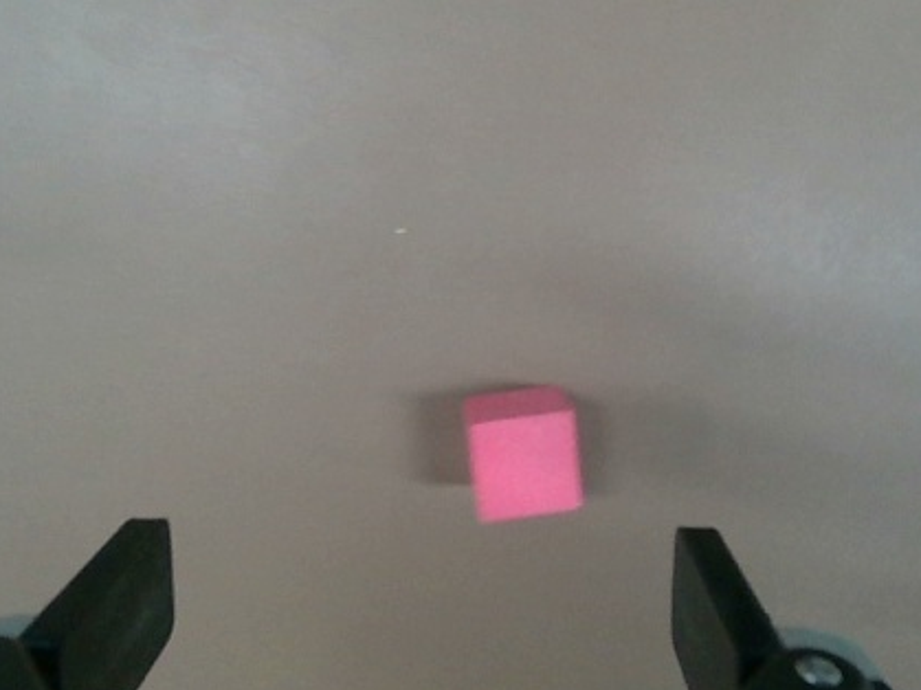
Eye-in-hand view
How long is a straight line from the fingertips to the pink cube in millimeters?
About 328 millimeters straight-line.
